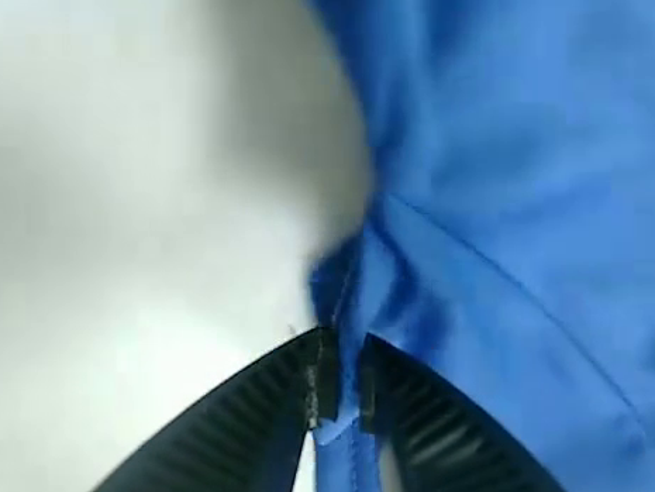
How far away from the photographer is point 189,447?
95 millimetres

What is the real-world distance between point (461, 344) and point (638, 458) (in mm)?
59

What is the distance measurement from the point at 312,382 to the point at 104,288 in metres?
0.065

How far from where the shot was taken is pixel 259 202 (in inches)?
6.05

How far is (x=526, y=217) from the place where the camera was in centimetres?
14.9

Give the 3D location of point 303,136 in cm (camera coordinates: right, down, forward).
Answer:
(-0.6, -2.6, 15.1)

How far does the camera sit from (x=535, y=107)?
14.4cm

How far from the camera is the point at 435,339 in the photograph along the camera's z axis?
15.3cm

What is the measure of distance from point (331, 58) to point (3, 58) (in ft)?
0.235

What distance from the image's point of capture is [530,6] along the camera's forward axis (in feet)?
0.452

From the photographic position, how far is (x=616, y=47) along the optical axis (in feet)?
0.460

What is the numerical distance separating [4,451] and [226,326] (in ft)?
0.207

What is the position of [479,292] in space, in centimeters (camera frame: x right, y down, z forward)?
(3.7, 1.1, 15.3)

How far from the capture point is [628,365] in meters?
0.157

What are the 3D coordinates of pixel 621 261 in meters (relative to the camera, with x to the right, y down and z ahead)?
(0.073, 0.004, 0.152)

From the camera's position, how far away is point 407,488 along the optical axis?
0.285ft

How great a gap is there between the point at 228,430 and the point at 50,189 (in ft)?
0.268

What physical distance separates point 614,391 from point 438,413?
7.9cm
